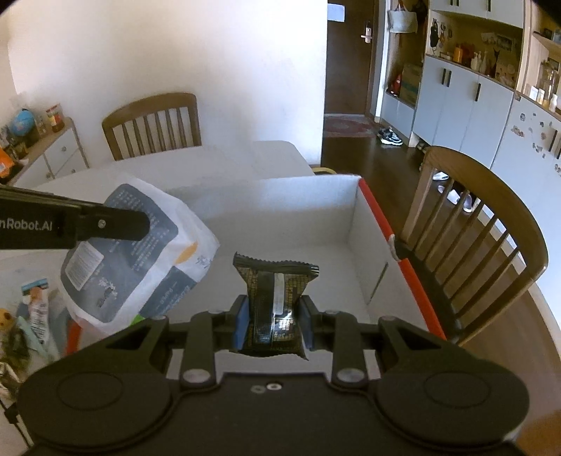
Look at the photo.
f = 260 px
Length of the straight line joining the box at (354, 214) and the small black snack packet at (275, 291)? Roughly 0.202 m.
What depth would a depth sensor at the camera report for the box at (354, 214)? Roughly 0.306 m.
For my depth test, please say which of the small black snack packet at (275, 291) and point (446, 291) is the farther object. Point (446, 291).
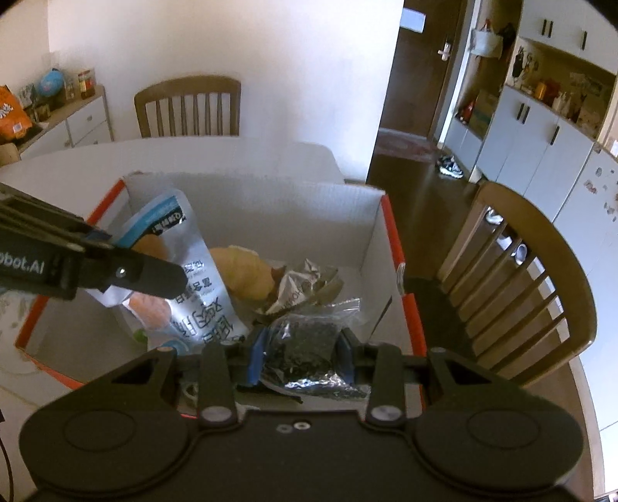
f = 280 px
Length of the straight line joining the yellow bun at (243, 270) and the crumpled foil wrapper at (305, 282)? Roughly 0.058 m.
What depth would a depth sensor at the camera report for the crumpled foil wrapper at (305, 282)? Roughly 0.261 m.
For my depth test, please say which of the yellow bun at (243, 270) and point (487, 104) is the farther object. Point (487, 104).
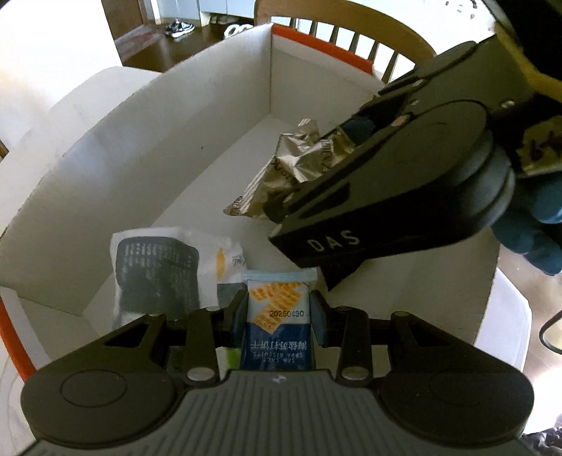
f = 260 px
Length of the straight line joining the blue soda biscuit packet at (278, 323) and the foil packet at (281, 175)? Roughly 0.080 m.
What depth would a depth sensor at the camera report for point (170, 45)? Roughly 1.671 m.
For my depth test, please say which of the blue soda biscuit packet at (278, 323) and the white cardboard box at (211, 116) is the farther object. The white cardboard box.
